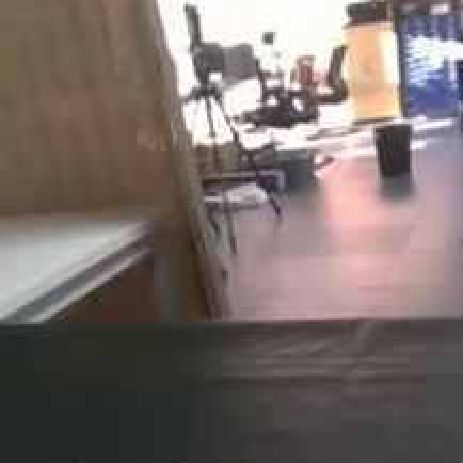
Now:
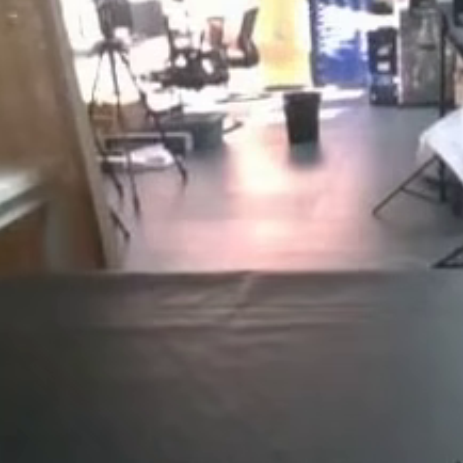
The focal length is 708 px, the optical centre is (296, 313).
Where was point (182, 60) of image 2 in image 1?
[273, 100]
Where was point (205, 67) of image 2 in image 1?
[296, 105]
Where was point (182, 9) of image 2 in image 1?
[273, 51]
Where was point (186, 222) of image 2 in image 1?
[282, 260]
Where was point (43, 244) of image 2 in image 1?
[153, 290]
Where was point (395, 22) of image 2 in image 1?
out of view
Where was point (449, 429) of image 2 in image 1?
out of view
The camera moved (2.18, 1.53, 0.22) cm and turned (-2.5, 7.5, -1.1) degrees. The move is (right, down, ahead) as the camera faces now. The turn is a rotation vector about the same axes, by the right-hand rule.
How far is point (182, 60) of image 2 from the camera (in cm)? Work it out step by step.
Match in image 1: (273, 100)
Lens distortion: small
With the camera's turn undone = (273, 100) rotated by (2.5, -7.5, 1.1) degrees = (183, 62)
Shift in y = 62 − 60 = 2 px, too small to triangulate
Depth ≈ 575.2 cm
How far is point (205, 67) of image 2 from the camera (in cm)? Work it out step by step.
Match in image 1: (296, 105)
Lens distortion: small
With the camera's turn undone = (296, 105) rotated by (2.5, -7.5, 1.1) degrees = (207, 68)
Shift in x = 207 − 205 = 2 px, too small to triangulate
Depth ≈ 580.1 cm
